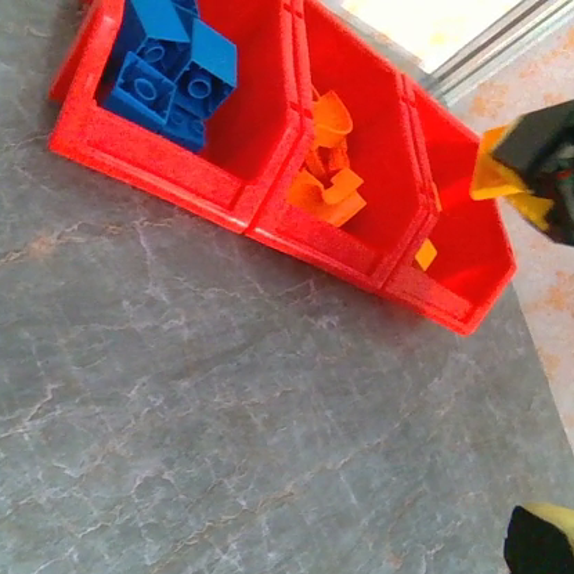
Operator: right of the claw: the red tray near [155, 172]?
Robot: no
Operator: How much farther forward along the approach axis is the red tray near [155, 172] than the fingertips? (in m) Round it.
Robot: 0.23 m or so.
